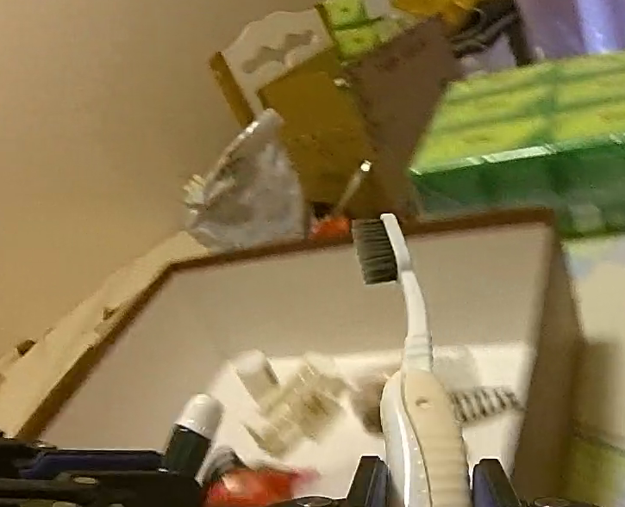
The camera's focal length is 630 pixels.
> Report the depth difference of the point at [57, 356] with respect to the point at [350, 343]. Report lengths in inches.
38.2 inches
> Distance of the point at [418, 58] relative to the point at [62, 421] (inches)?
46.0 inches
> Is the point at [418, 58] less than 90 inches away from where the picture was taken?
yes
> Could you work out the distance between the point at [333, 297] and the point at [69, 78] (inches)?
54.7 inches
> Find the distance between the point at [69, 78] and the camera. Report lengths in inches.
63.2 inches
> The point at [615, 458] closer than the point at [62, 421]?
yes
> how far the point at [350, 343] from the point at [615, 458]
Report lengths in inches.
9.6 inches
